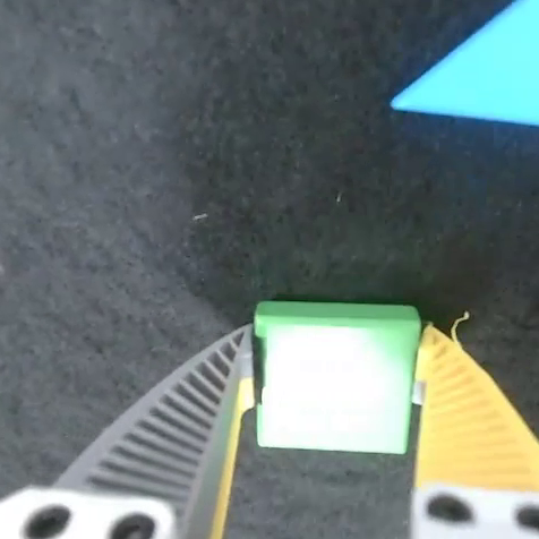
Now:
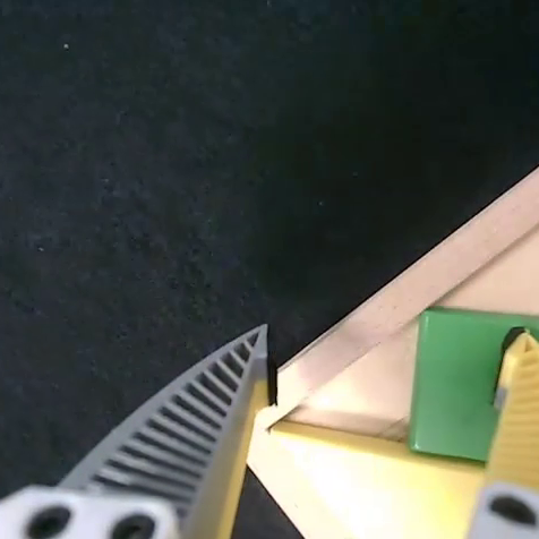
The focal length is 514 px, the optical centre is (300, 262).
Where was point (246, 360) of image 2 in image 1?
on the gripper
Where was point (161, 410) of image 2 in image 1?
on the gripper
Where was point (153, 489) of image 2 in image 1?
on the gripper
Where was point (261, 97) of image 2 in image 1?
out of view
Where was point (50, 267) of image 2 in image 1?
out of view
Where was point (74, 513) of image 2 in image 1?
on the gripper
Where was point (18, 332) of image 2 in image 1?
out of view
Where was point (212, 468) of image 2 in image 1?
on the gripper
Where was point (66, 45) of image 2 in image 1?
out of view
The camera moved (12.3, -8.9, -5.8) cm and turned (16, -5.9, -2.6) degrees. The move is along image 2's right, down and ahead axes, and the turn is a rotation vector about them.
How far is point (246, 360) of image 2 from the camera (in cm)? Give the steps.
Same point in image 1: it moves with the camera, so can't triangulate
Depth by eye ≈ 11.3 cm
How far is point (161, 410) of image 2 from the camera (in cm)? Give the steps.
Same point in image 1: it moves with the camera, so can't triangulate
Depth by eye ≈ 9.6 cm
